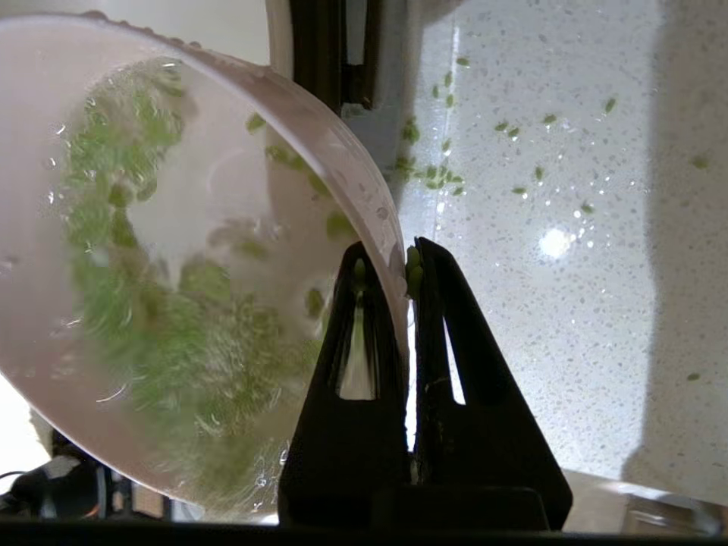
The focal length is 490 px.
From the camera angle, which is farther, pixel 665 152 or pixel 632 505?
pixel 632 505

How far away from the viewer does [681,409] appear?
1.227 ft

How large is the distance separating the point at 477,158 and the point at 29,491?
571 mm

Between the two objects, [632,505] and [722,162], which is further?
[632,505]

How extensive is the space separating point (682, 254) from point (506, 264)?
115mm

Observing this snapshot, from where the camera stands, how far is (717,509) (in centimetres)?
39.3

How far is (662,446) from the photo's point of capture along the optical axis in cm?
39.2

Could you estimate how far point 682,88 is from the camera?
293 mm

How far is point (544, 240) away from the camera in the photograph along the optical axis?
357mm

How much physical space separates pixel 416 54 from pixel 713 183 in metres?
0.206

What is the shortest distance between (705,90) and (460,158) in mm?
149

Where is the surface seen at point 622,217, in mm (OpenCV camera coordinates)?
(174, -38, 332)

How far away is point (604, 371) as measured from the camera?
38.3cm

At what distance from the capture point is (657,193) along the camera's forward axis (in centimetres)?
32.0

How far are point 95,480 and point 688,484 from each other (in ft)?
1.939

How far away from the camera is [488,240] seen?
1.219ft

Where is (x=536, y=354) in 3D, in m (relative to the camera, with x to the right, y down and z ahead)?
(0.139, 0.066, 0.397)

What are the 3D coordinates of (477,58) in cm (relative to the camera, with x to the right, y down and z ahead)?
(7.5, -14.2, 32.5)

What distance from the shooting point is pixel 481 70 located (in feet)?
1.072

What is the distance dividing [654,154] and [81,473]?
62.6cm
